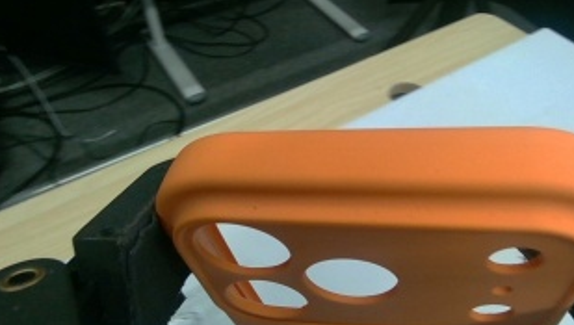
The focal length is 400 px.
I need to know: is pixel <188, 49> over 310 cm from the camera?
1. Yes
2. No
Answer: 2. No
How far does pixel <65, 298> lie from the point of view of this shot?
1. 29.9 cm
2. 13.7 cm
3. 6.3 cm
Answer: 3. 6.3 cm
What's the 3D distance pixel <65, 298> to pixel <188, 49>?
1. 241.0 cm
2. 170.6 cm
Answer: 2. 170.6 cm
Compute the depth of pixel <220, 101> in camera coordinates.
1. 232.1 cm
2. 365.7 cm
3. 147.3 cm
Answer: 3. 147.3 cm
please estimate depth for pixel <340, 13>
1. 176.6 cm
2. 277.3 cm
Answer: 1. 176.6 cm
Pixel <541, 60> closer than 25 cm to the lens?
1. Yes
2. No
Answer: 2. No
